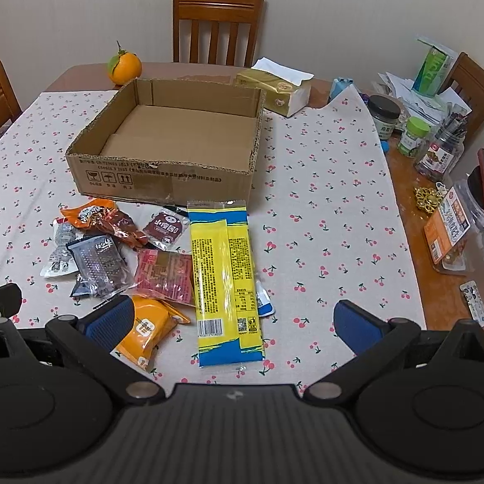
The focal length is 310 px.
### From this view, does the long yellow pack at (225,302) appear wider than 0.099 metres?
No

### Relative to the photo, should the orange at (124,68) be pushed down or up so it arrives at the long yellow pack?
down

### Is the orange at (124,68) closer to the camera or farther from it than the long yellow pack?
farther

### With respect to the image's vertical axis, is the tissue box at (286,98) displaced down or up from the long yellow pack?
up

